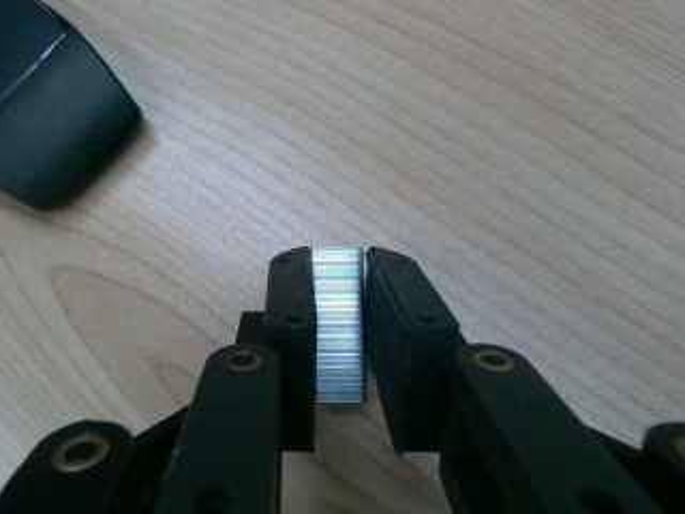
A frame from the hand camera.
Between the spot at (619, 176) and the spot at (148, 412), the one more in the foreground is the spot at (148, 412).
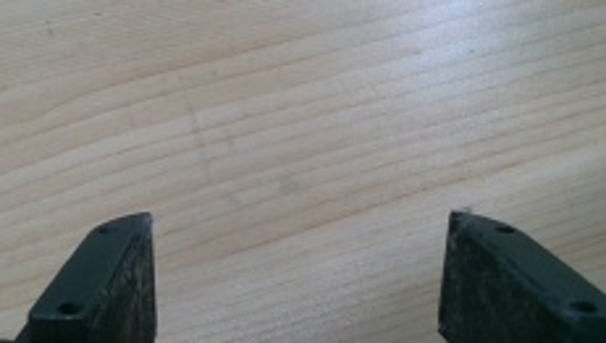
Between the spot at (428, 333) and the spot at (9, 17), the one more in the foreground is the spot at (428, 333).
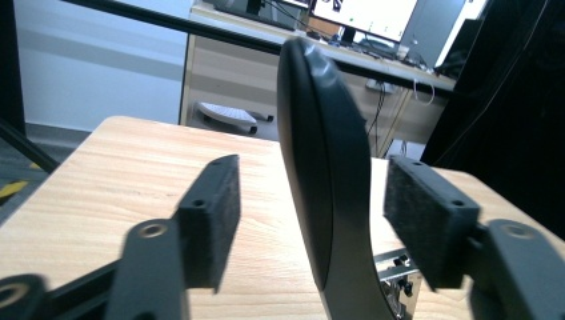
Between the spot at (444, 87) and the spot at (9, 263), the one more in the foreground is the spot at (9, 263).
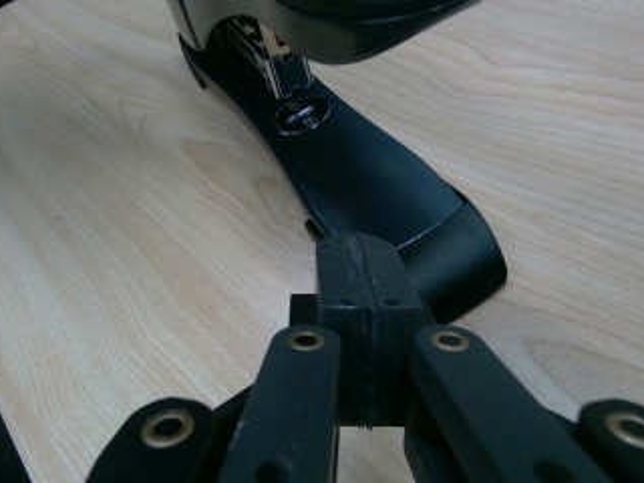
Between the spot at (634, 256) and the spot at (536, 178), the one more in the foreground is the spot at (634, 256).
